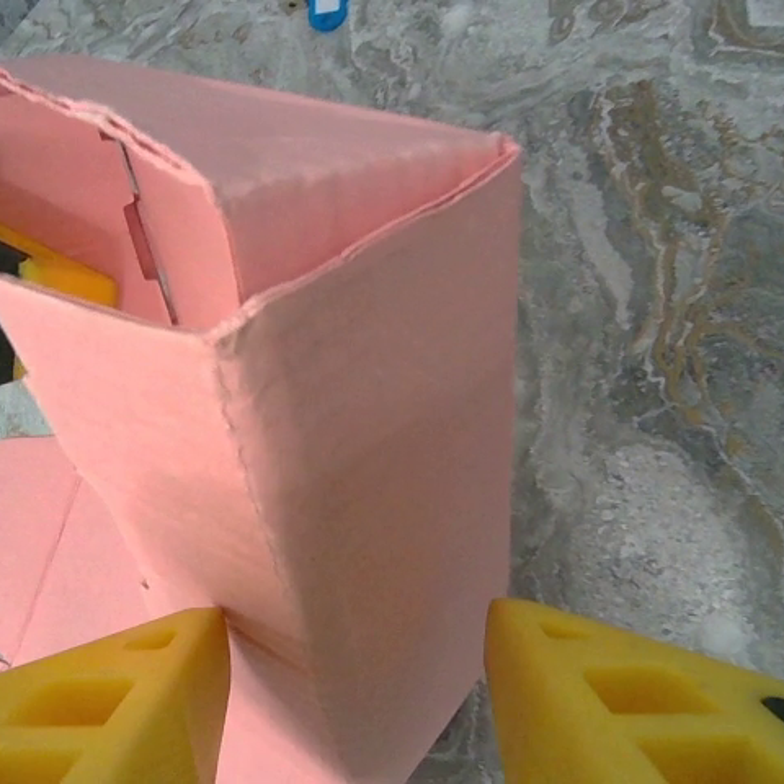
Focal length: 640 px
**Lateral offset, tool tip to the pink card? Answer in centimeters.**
0.8 left

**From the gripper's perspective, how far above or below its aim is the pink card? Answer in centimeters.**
3.5 up

